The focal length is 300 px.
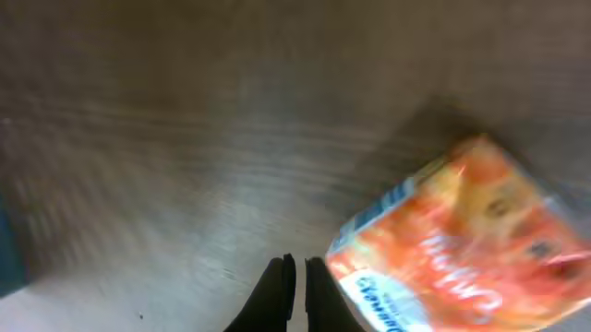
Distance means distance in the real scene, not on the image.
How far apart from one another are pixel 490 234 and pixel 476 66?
2.25 inches

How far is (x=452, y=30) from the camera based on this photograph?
0.10m

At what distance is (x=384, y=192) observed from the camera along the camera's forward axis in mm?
128

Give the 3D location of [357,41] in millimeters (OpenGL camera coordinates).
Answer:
(26, 49, -119)

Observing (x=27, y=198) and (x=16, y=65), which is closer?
(x=16, y=65)

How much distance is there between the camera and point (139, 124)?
189 millimetres

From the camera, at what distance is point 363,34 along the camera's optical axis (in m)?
0.12

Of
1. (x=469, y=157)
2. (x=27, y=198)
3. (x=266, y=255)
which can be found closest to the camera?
(x=469, y=157)

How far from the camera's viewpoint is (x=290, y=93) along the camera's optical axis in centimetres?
13.8

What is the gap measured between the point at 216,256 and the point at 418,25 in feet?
0.53

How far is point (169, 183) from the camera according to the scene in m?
0.19

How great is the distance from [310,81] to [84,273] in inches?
11.01

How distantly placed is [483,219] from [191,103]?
0.479 feet

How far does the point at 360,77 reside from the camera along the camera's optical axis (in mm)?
122

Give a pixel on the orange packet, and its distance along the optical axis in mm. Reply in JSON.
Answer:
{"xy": [463, 249], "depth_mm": 99}

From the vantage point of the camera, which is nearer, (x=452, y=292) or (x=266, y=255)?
(x=452, y=292)

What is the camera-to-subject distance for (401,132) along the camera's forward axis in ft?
0.39

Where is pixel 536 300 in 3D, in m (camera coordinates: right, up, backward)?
(0.076, -0.043, -0.093)
